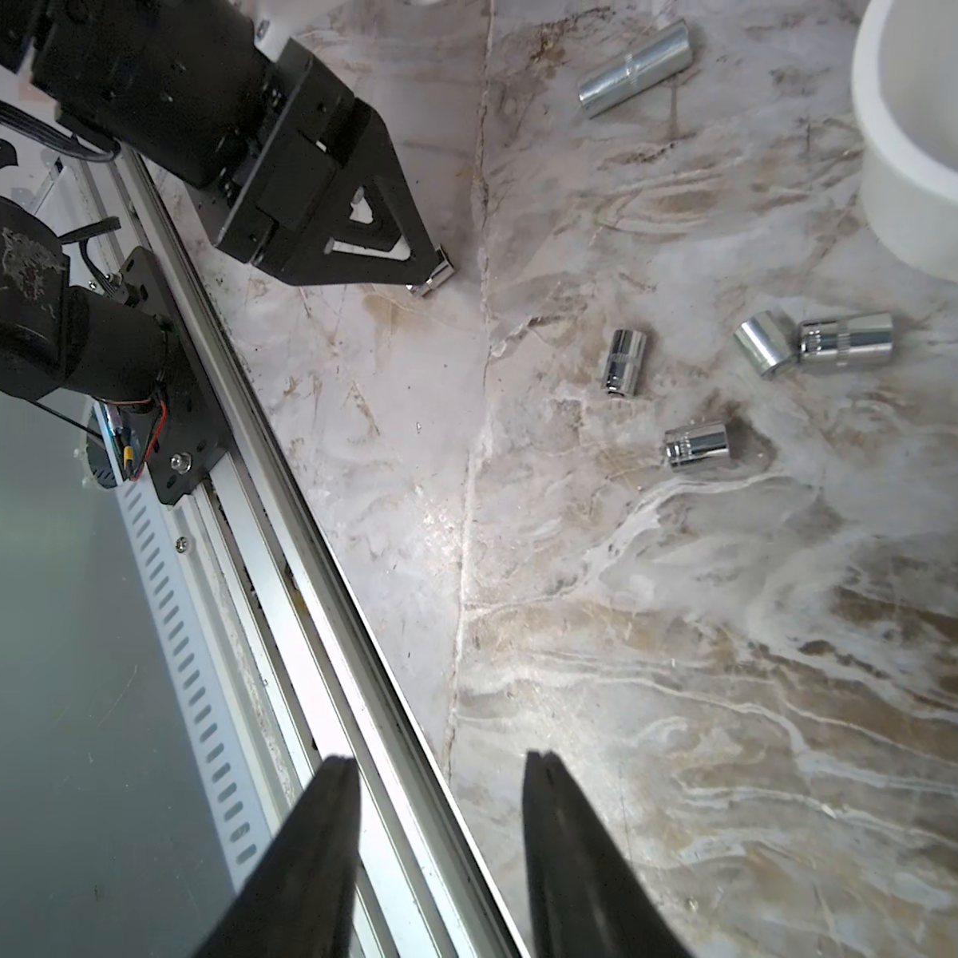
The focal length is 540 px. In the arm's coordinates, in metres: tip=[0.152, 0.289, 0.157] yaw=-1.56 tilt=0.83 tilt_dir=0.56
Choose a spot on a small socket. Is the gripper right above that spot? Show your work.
Small socket: pixel (627, 347)
Spot straight below the gripper: (623, 685)
Gap right in the image ≈ 0.012 m
Gap up in the image ≈ 0.126 m
Image right, in the arm's axes = (cos(yaw), sin(yaw)) = (cos(-1.56), sin(-1.56)) = (0.011, -1.000)
Image up, in the arm's axes = (-sin(yaw), cos(yaw)) = (1.000, 0.011)
Move = gap right × image right + gap up × image up = 0.012 × (0.011, -1.000) + 0.126 × (1.000, 0.011) = (0.126, -0.011) m
New position = tip + move = (0.152, 0.289) + (0.126, -0.011) = (0.278, 0.278) m
Distance to move = √(0.126² + (-0.011)²) = 0.126 m
Lined up (within 0.02 m)? 0.126 ≥ 0.02, so no
